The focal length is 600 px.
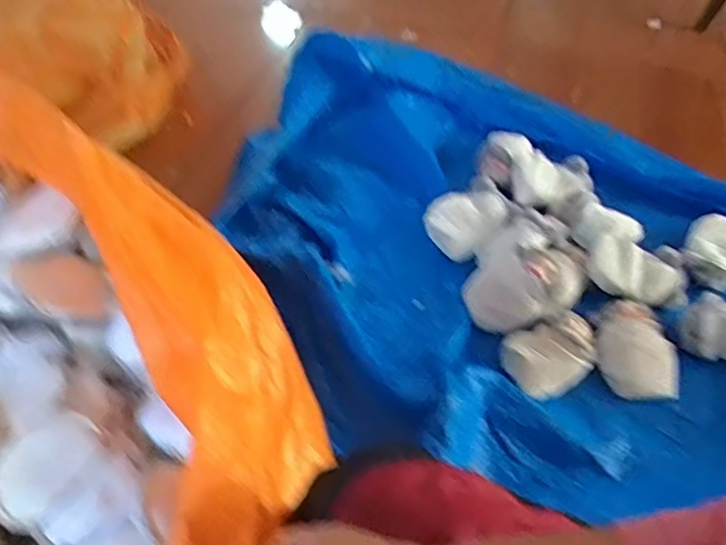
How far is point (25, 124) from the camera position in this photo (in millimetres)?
895

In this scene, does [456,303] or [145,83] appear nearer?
[456,303]

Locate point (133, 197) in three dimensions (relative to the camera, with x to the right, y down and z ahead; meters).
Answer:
(-0.306, -0.100, 0.804)

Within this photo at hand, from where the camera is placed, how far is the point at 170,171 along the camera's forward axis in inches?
54.06

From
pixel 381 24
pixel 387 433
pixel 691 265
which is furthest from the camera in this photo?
pixel 381 24

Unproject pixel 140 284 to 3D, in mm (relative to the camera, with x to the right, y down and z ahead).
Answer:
(-271, 14, 733)

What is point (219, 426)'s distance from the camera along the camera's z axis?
683 mm

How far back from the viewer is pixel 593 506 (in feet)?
2.96

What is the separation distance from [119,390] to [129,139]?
79.8 centimetres

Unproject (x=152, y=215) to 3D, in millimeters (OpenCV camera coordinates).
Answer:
(-282, -76, 806)

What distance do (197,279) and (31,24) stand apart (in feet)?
3.21

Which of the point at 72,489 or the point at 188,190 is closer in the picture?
the point at 72,489

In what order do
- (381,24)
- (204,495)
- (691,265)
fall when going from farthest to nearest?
1. (381,24)
2. (691,265)
3. (204,495)

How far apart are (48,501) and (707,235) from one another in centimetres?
119.7

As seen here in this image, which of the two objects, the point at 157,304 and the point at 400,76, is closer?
the point at 157,304

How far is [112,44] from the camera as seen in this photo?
138.9 centimetres

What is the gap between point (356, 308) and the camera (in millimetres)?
1120

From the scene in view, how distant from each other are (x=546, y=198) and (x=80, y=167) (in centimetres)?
90.1

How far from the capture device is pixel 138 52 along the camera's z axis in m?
1.44

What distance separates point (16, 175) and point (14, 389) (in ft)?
1.22

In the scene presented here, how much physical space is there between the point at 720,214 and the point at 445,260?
22.51 inches

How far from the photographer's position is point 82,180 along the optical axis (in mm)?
798

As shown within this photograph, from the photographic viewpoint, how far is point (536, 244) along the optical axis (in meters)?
1.11
